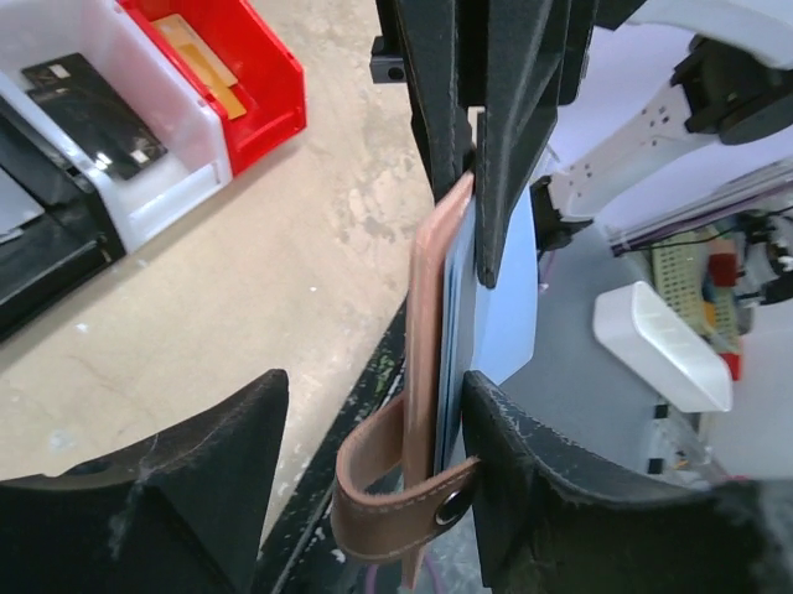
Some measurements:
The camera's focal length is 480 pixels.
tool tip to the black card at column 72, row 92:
42.8cm
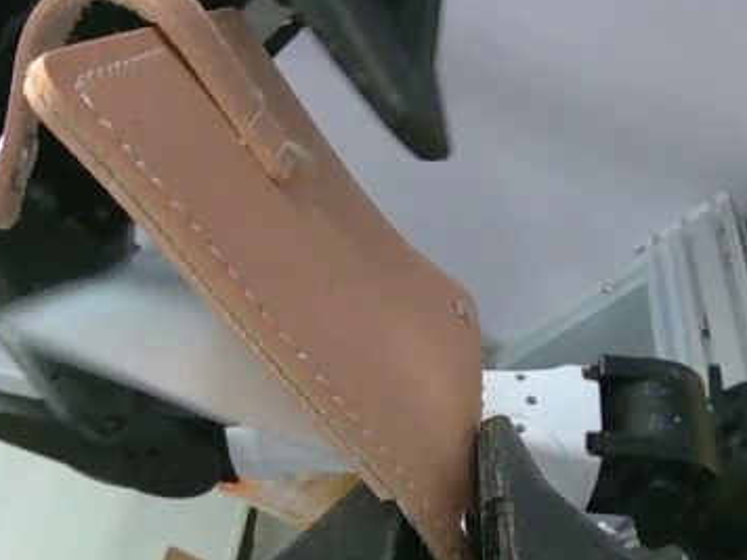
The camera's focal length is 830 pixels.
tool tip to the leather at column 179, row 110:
7.4cm
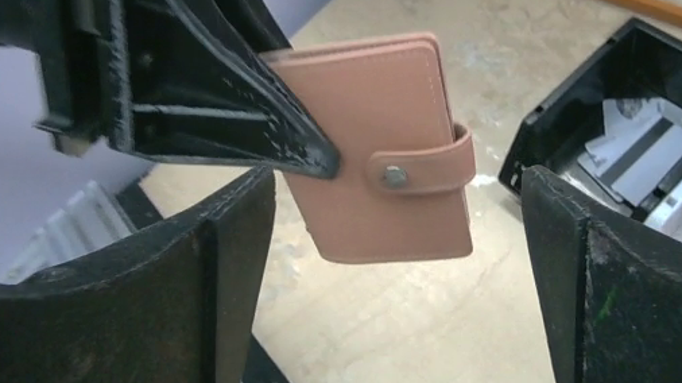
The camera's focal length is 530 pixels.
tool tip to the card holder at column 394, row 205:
7.8cm
